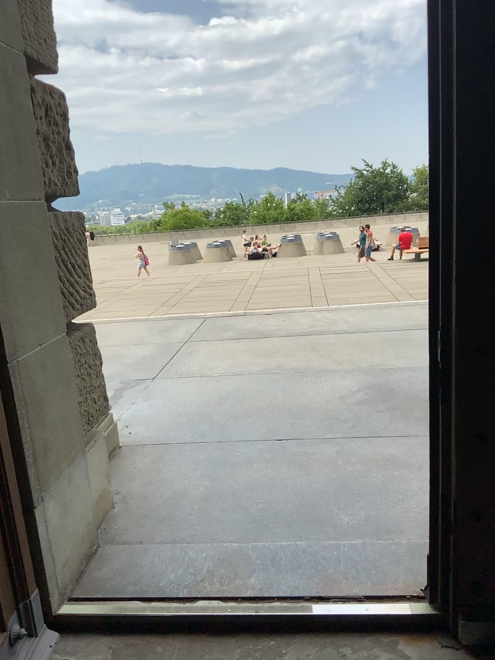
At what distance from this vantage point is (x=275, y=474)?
2904 millimetres

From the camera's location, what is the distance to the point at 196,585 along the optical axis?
2.06 metres

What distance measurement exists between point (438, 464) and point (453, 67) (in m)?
1.12

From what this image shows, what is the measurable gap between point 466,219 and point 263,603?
1.46 metres

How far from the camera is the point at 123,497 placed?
2748 mm

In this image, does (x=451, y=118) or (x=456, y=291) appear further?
(x=456, y=291)

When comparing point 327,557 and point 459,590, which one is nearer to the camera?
point 459,590

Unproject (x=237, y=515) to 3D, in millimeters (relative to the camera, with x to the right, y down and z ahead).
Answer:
(-52, 868, 2541)

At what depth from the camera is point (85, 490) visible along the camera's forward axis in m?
2.34

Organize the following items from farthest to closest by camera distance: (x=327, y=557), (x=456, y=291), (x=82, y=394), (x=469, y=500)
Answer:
(x=82, y=394) → (x=327, y=557) → (x=469, y=500) → (x=456, y=291)

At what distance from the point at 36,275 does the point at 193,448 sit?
65.6 inches

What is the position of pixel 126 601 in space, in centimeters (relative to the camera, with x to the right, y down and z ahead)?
(-45, 100, 201)

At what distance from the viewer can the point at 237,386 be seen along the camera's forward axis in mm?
4438

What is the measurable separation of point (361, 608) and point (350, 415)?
1808mm

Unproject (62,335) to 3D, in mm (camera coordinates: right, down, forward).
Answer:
(-734, 28, 2160)

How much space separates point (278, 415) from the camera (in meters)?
3.75

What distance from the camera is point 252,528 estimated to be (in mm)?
2426

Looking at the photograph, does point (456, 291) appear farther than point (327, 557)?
No

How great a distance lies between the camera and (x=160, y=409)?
3.97 m

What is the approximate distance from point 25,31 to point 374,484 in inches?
96.6

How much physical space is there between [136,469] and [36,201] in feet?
5.42

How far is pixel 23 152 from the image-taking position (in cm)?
189

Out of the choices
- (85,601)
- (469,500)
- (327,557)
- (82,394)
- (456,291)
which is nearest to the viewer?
(456,291)
